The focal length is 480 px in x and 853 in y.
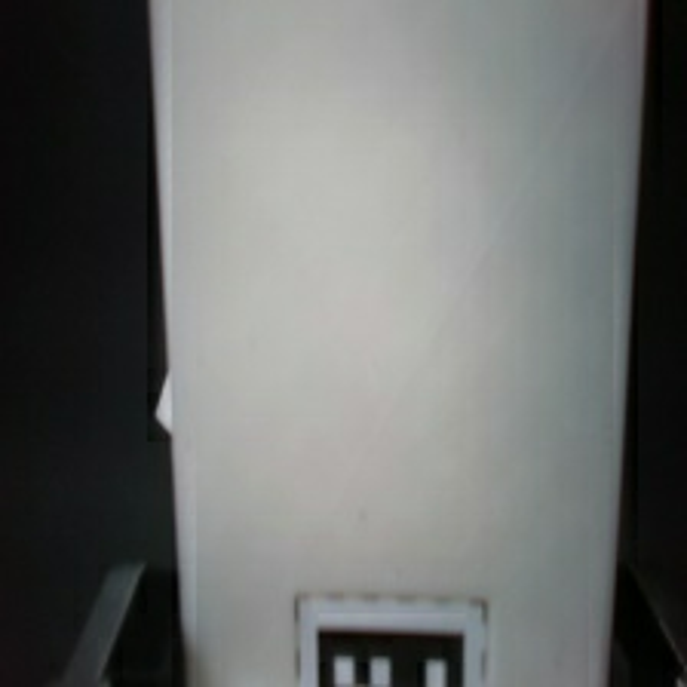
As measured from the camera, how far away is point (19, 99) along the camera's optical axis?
23.9 centimetres

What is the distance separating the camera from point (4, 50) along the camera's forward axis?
237mm

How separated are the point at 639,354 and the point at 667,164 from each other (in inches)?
1.90

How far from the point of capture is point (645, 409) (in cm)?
22.5

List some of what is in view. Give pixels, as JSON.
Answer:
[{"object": "panel", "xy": [369, 308]}]

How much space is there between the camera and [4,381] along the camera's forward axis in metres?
0.262

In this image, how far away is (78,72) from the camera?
9.15 inches

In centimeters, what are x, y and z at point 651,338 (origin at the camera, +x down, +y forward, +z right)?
(0.0, 22.0, 13.7)

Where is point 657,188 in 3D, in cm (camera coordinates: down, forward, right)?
(-3.6, 21.0, 13.4)

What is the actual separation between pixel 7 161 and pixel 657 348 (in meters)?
0.317

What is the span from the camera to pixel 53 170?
0.241m

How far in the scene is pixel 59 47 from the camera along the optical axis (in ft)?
0.762

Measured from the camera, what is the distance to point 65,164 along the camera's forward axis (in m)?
0.240
